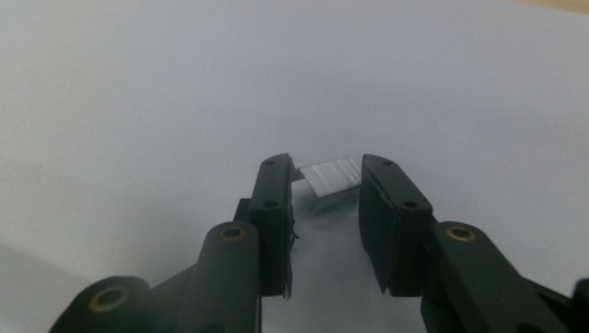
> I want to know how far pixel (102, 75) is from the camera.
The camera is 147 mm from pixel (102, 75).
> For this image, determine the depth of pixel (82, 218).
Depth: 111 mm.
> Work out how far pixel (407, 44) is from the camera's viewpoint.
The depth is 158 mm.
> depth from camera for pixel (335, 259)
I'd say 104 mm.
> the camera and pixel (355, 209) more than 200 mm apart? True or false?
false
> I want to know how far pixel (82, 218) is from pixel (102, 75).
Looks like 71 mm.
